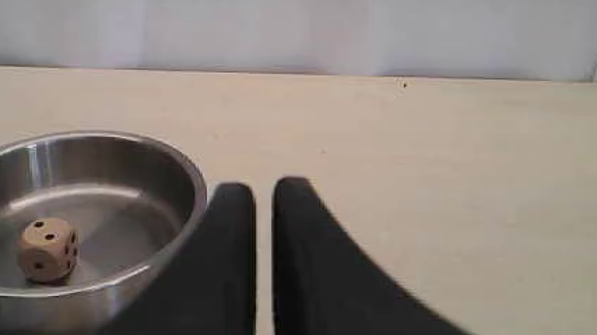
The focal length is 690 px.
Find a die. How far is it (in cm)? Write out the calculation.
Position in the image: (49, 251)
Edge pixels: (20, 251), (77, 251)
Apparent size = 77 - 20 = 57 px
True size ≈ 3.5 cm
Depth = focal length * true size / apparent size = 690 * 3.5 / 57 = 42.4 cm
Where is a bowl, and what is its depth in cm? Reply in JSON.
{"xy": [70, 304], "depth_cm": 36.5}
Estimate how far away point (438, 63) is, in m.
0.725
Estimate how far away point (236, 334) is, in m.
0.069
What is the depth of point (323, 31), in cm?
71.3
